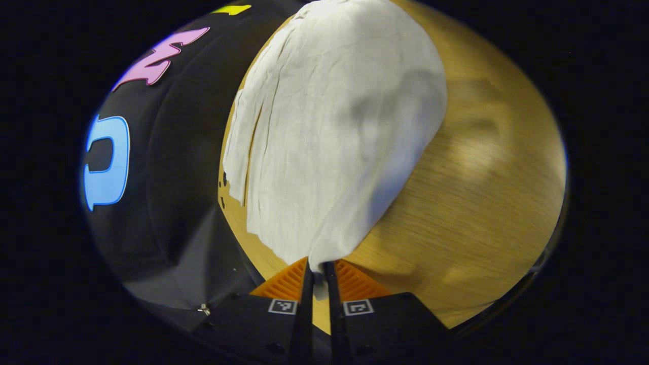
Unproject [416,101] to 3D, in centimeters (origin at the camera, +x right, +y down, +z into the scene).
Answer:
(5.2, -5.5, 6.9)

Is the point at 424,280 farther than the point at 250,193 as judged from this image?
No

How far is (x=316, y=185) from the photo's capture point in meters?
0.133

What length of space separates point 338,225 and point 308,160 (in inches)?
2.68

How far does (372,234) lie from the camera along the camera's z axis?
0.100m

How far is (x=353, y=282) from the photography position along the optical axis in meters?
0.086

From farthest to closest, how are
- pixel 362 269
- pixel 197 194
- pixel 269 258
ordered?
pixel 197 194
pixel 269 258
pixel 362 269

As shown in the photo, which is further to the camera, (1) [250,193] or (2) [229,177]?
(2) [229,177]

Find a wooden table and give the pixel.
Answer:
(481, 202)

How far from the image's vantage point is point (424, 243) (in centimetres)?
7.4

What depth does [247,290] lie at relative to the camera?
1.364 feet

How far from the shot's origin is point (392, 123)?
3.28 inches

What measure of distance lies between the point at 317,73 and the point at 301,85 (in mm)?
27

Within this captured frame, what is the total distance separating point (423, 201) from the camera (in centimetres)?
7.7

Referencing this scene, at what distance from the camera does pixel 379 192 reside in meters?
0.092

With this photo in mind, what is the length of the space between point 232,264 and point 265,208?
474 mm

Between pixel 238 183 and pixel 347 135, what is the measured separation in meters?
0.265

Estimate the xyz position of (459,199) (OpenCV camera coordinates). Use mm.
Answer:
(69, 8, 62)
